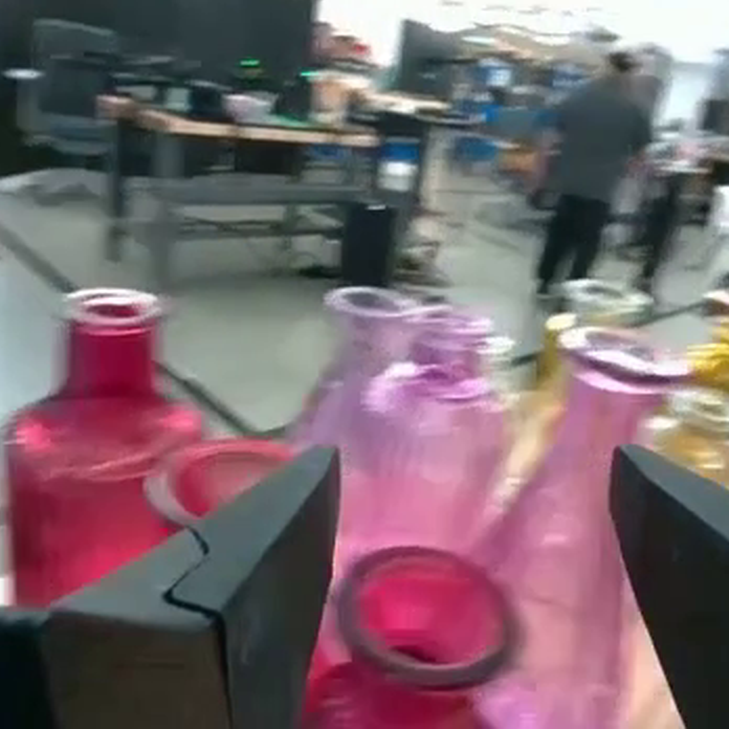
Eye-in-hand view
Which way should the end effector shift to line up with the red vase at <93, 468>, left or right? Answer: left
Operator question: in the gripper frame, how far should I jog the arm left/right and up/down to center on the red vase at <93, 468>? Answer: left: 10.3 centimeters, down: 3.8 centimeters
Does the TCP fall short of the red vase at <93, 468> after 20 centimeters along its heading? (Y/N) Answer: N
